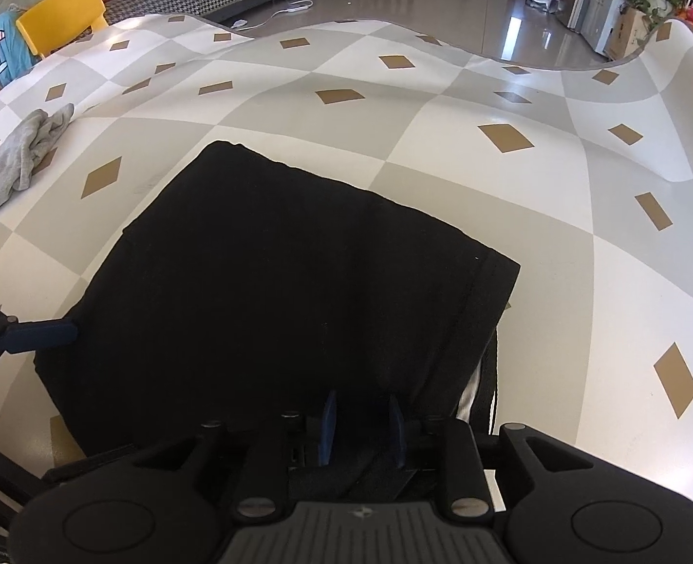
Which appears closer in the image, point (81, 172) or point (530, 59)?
point (81, 172)

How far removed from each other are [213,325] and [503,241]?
0.19 metres

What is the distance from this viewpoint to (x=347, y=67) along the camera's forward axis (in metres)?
0.45

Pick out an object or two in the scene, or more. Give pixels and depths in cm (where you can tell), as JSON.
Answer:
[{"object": "crumpled grey cloth", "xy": [13, 167]}, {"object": "cover", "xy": [553, 220], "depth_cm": 24.5}, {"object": "garment", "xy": [286, 294], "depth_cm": 15.8}, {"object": "yellow chair", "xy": [62, 15]}]

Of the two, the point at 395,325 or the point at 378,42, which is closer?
the point at 395,325

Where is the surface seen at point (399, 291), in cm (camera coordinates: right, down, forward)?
(2.2, 0.4, 14.9)

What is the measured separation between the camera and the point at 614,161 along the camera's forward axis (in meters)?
0.31

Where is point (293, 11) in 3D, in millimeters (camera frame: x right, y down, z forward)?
(-284, -1394, 1471)

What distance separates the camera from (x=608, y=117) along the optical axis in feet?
1.32

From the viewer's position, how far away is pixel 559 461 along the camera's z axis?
6.5cm

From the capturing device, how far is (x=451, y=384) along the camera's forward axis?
13.8cm

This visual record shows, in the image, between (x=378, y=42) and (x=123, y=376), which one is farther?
(x=378, y=42)

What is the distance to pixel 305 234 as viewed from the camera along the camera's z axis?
0.17 metres

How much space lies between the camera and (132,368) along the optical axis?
0.15 m

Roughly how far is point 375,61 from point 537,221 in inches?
14.41

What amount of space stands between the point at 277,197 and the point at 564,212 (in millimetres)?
220

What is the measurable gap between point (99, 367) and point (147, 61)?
78.2 centimetres

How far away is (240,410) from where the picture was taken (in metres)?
0.14
